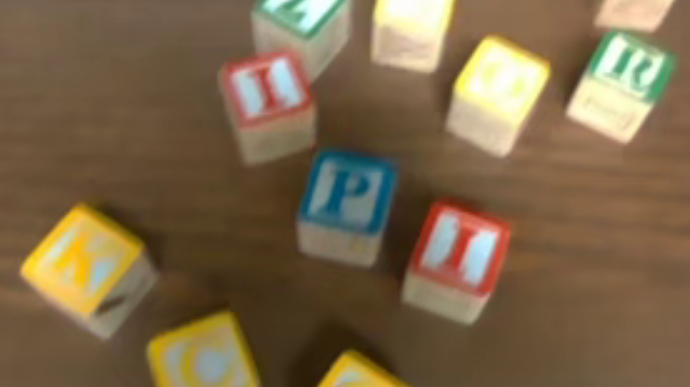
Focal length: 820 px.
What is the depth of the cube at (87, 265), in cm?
28.6
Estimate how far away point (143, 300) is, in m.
0.305
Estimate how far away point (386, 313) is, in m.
0.311
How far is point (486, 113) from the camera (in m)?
0.320
